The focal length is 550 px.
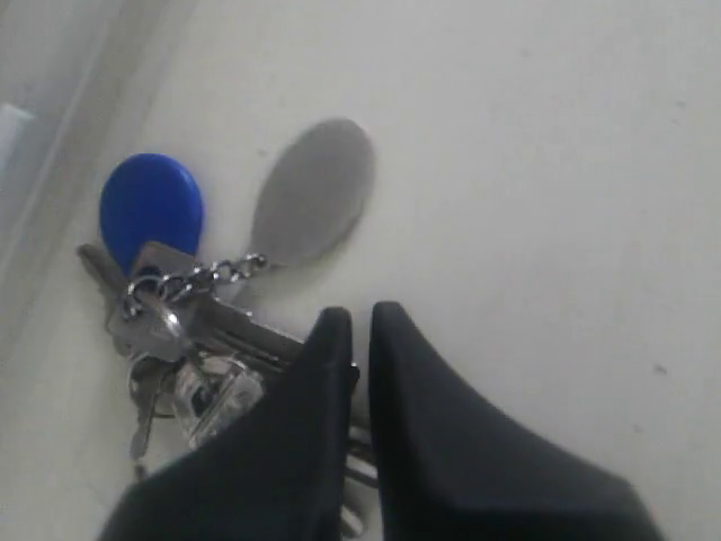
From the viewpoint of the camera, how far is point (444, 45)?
0.440 feet

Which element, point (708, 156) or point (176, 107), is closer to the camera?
point (708, 156)

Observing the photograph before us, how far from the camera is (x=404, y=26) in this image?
13.7 cm

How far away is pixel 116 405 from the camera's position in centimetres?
15.0

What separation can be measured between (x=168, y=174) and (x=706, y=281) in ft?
0.415

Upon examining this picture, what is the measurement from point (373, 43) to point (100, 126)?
0.270 feet

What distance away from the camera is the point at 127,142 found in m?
0.158

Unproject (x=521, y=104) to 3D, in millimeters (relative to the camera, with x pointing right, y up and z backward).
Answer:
(37, 32, -127)

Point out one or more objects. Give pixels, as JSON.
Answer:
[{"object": "keys", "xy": [169, 327]}]

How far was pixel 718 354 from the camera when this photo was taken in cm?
11.0

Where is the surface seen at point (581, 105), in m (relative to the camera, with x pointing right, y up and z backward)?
(0.049, 0.031, -0.124)

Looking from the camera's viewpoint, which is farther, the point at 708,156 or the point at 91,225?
the point at 91,225

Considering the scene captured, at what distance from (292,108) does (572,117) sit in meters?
0.068

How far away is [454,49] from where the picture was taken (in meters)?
0.133

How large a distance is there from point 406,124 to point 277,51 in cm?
4.1

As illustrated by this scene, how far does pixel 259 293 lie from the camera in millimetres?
141

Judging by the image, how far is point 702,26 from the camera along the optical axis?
119mm
